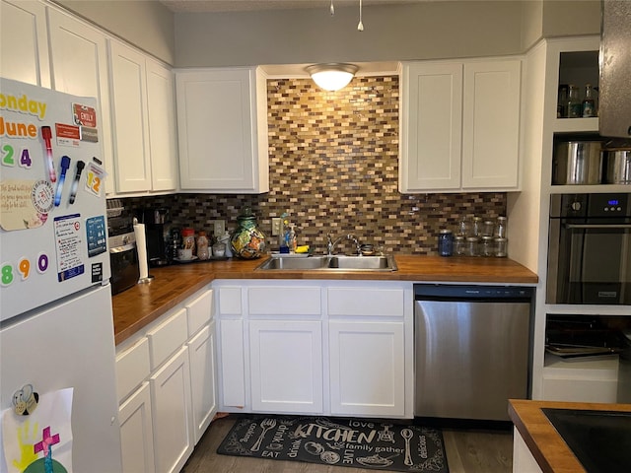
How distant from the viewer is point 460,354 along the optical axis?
2.50 metres

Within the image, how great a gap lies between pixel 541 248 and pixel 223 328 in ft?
5.83

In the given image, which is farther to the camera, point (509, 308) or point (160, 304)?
point (509, 308)

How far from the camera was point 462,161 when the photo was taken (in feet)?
8.78

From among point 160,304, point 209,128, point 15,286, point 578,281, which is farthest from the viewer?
point 209,128

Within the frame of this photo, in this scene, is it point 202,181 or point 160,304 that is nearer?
point 160,304

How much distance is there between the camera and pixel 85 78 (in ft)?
6.13

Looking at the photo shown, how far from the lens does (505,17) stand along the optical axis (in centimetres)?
256

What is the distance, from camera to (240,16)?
2703mm

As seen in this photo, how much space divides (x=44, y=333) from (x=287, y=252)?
6.83ft

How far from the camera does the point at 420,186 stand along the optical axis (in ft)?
8.96

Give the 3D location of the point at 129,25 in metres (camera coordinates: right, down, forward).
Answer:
(-0.89, -1.01, 2.21)

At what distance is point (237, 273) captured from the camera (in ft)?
8.47

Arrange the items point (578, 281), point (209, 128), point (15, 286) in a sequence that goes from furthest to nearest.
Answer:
point (209, 128) > point (578, 281) > point (15, 286)

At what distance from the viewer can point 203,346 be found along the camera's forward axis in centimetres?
244

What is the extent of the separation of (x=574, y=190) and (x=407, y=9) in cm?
134

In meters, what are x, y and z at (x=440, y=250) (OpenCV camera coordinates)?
(0.81, 0.09, 3.01)

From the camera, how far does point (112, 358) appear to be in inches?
54.2

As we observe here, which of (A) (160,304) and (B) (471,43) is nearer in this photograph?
(A) (160,304)

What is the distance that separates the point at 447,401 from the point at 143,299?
5.56 feet

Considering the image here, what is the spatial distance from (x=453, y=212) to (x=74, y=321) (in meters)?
2.41

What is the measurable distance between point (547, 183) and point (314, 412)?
1.78 metres

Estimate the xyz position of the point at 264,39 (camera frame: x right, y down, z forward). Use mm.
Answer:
(-298, -1153, 2707)
